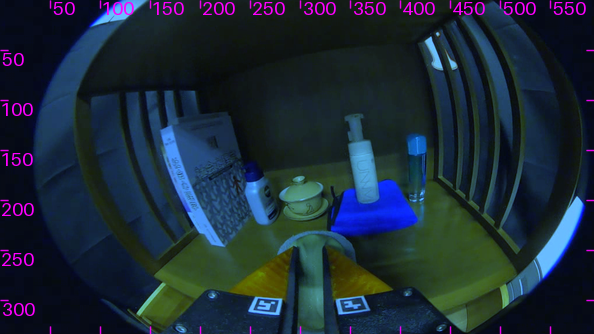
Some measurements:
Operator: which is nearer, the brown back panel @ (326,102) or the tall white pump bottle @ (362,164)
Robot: Going with the tall white pump bottle.
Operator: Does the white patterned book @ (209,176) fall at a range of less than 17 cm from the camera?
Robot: no
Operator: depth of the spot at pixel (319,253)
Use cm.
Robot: That's 12 cm.
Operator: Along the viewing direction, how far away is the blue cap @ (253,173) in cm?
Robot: The depth is 33 cm.
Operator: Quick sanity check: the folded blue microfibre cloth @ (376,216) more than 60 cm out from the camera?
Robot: no
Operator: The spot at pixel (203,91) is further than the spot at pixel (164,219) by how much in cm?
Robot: Approximately 13 cm.
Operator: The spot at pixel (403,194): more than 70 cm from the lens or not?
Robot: no
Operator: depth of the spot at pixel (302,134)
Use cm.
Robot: Looks like 40 cm.
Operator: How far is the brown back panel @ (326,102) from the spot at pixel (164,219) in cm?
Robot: Best guess: 41 cm.
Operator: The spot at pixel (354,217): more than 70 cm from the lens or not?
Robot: no
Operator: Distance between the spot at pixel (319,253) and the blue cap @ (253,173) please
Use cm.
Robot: About 23 cm.
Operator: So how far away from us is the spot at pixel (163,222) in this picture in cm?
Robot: Somewhere near 27 cm.
